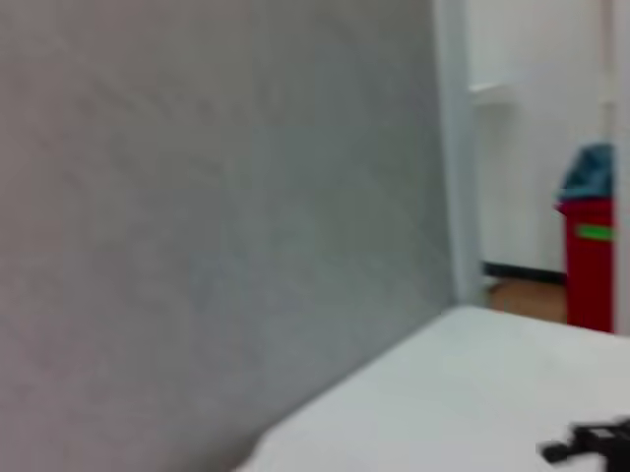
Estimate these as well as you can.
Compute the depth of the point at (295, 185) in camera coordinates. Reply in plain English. 26.6 inches from the camera.
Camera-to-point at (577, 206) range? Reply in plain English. Approximately 79.7 inches.
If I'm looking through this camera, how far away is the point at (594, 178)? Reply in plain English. Maybe 81.9 inches.
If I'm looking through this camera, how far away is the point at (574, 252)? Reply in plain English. The point at (574, 252) sits about 81.9 inches away.
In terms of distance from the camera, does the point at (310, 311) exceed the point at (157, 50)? yep
